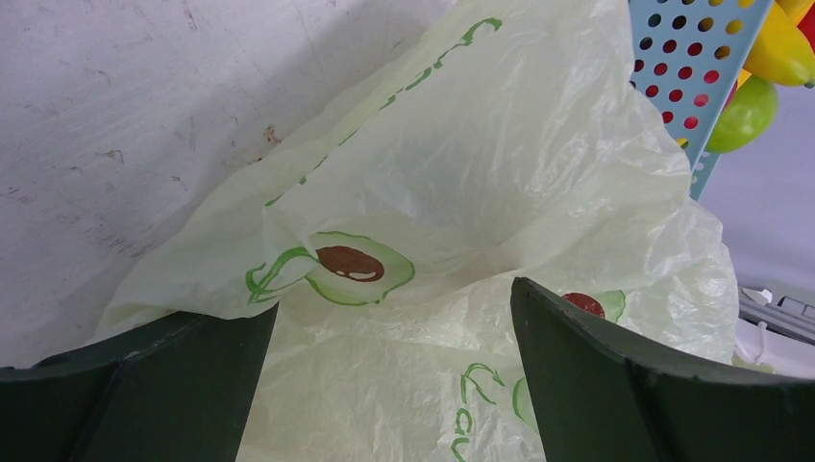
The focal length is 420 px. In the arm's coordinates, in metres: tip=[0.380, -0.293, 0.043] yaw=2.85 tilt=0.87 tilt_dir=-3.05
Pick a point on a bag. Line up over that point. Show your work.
Bag: pixel (487, 168)
Where the gripper would land: (390, 283)
Offset right in the image ~ 0.021 m
Offset up in the image ~ 0.045 m
Image right, in the arm's axes = (cos(yaw), sin(yaw)) = (cos(2.85), sin(2.85)) = (-0.958, 0.287)
Image up, in the arm's axes = (-sin(yaw), cos(yaw)) = (-0.287, -0.958)
Move = offset right * image right + offset up * image up = 0.021 * (-0.958, 0.287) + 0.045 * (-0.287, -0.958) = (-0.033, -0.037) m
New position = tip + move = (0.380, -0.293) + (-0.033, -0.037) = (0.347, -0.330) m
Length of the move = sqrt((-0.033)**2 + (-0.037)**2) = 0.050 m
Lined up before the move (within 0.02 m)? 0.050 >= 0.02, so no
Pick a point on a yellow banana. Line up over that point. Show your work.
Yellow banana: pixel (779, 62)
Where the gripper would land: (390, 283)
Offset right in the image ~ 0.284 m
Offset up in the image ~ 0.044 m
Image right, in the arm's axes = (cos(yaw), sin(yaw)) = (cos(2.85), sin(2.85)) = (-0.958, 0.287)
Image up, in the arm's axes = (-sin(yaw), cos(yaw)) = (-0.287, -0.958)
Move = offset right * image right + offset up * image up = 0.284 * (-0.958, 0.287) + 0.044 * (-0.287, -0.958) = (-0.285, 0.039) m
New position = tip + move = (0.380, -0.293) + (-0.285, 0.039) = (0.095, -0.254) m
Length of the move = sqrt((-0.285)**2 + 0.039**2) = 0.288 m
Lined up before the move (within 0.02 m)? 0.288 >= 0.02, so no
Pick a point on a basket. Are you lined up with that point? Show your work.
Basket: pixel (694, 34)
Where the gripper would land: (390, 283)
Offset right in the image ~ 0.270 m
Offset up in the image ~ 0.057 m
Image right, in the arm's axes = (cos(yaw), sin(yaw)) = (cos(2.85), sin(2.85)) = (-0.958, 0.287)
Image up, in the arm's axes = (-sin(yaw), cos(yaw)) = (-0.287, -0.958)
Move = offset right * image right + offset up * image up = 0.270 * (-0.958, 0.287) + 0.057 * (-0.287, -0.958) = (-0.275, 0.023) m
New position = tip + move = (0.380, -0.293) + (-0.275, 0.023) = (0.105, -0.270) m
Length of the move = sqrt((-0.275)**2 + 0.023**2) = 0.276 m
Lined up (within 0.02 m)? 0.276 >= 0.02, so no
